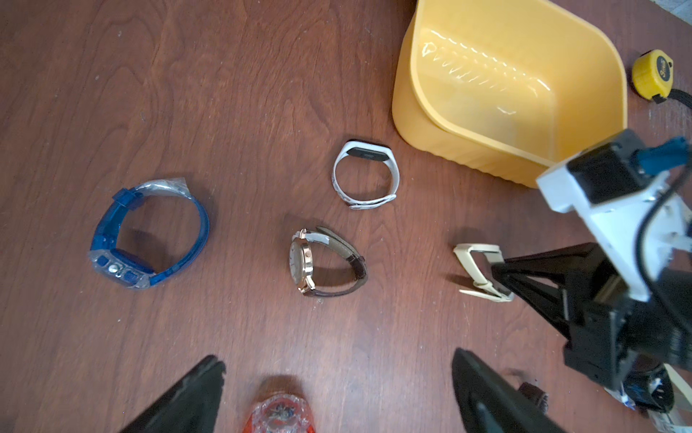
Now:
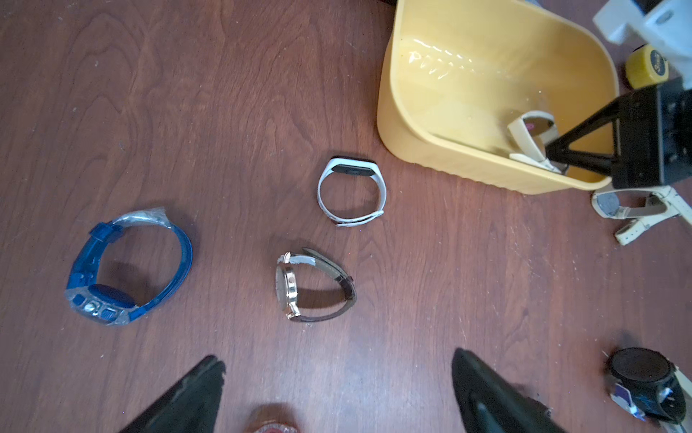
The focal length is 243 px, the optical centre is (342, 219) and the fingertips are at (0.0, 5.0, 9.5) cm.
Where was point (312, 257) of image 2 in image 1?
[326, 236]
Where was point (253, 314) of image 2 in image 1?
[266, 288]
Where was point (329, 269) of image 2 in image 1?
[342, 248]
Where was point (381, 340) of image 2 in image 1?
[388, 321]
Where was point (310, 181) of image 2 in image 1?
[325, 162]
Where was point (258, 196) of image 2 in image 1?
[274, 174]
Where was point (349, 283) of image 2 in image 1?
[360, 263]
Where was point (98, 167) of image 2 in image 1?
[119, 136]
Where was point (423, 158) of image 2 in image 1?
[436, 146]
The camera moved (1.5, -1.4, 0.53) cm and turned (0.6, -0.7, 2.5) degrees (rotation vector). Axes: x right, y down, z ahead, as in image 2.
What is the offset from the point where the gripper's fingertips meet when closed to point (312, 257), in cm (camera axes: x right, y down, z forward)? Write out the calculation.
Same point in image 1: (326, 236)
Lens distortion: small
With the camera's turn undone = (326, 236) rotated by (-0.6, 0.7, -2.5) degrees = (330, 239)
Disparity in x = 330 - 312 = 18 px
Pixels from centre = 330 - 342 = -12 px
Depth = (focal length · move right - pixels from centre · move ahead) / disparity = (243 · 1.5 - (-12) · 0.53) / 18 = (364.5 - (-6.36)) / 18 = 370.86 / 18 = 20.6 cm
Right of the camera ≈ -2.5 cm
Down from the camera ≈ 3.0 cm
From the fingertips = (right, down, depth) - fingertips = (-2.5, 3.0, 20.6) - (0.0, 5.0, 9.5) = (-2.5, -2.0, 11.1) cm
Between the fingers? no
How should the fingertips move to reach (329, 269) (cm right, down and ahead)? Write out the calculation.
Same point in image 1: (342, 248)
Lens distortion: small, but non-square pixels can throw off triangulation
Estimated depth ≈ 21.2 cm
Right of the camera ≈ -1.1 cm
Down from the camera ≈ 4.0 cm
From the fingertips = (right, down, depth) - fingertips = (-1.1, 4.0, 21.2) - (0.0, 5.0, 9.5) = (-1.1, -1.0, 11.7) cm
Between the fingers? no
